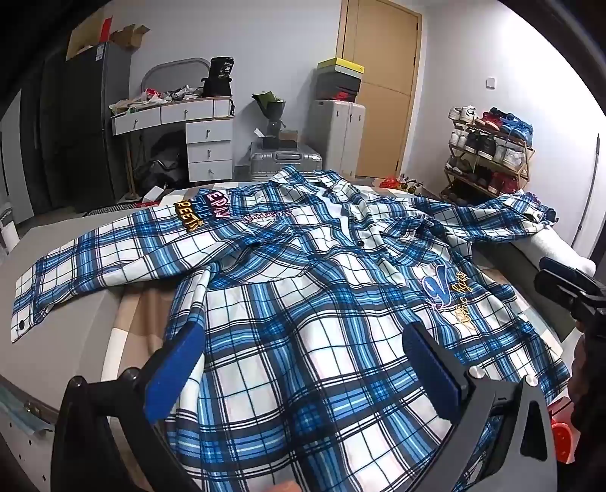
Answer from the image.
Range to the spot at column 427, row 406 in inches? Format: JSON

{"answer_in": 5.7}

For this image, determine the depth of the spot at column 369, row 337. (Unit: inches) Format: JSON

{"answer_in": 7.6}

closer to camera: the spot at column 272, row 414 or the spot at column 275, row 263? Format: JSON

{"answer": "spot at column 272, row 414"}

